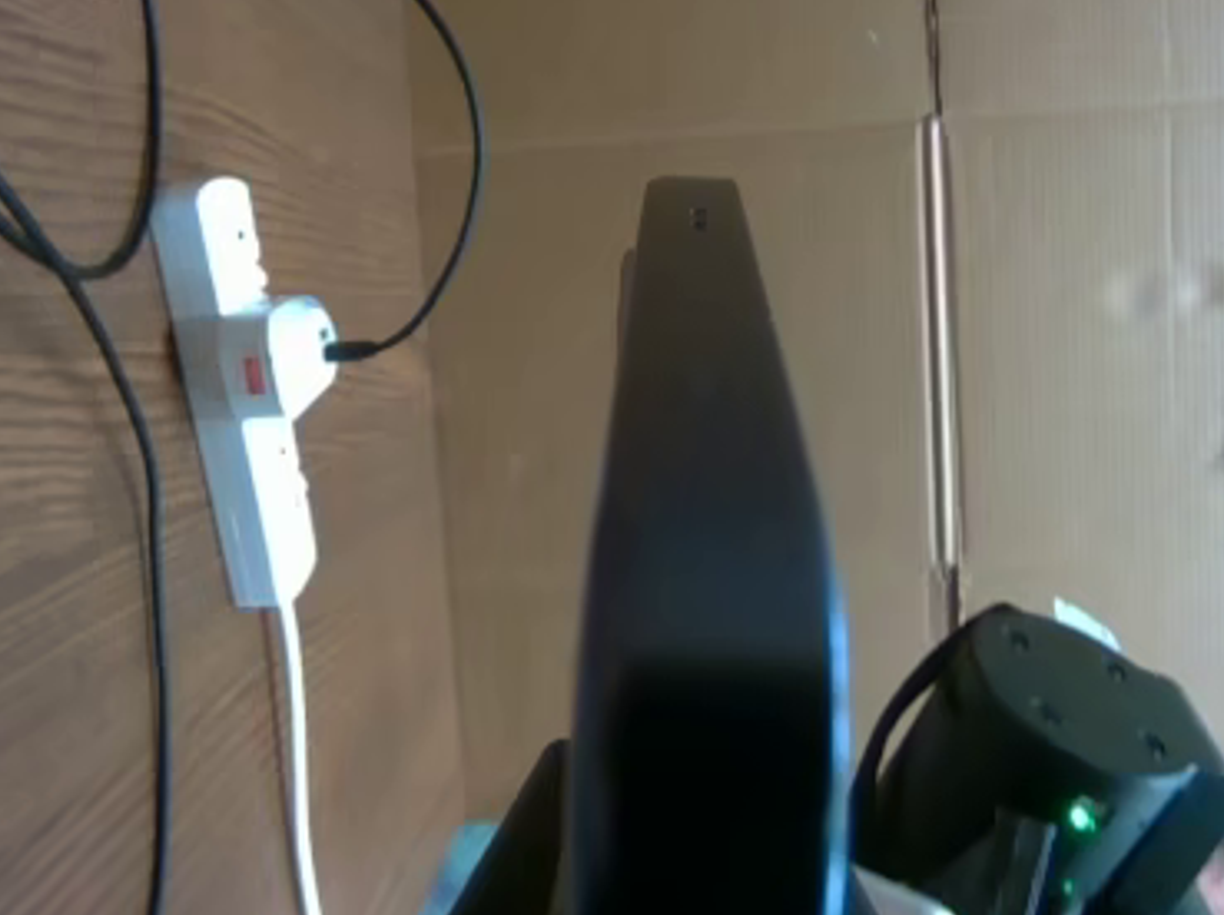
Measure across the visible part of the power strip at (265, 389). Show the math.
Actual size ~ 20.1 cm
Edges: (222, 181), (305, 580)
Size in the image = sqrt((305 - 222)**2 + (580 - 181)**2) = 408 px
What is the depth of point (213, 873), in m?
0.48
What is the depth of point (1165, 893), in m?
0.27
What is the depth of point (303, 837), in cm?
57.4
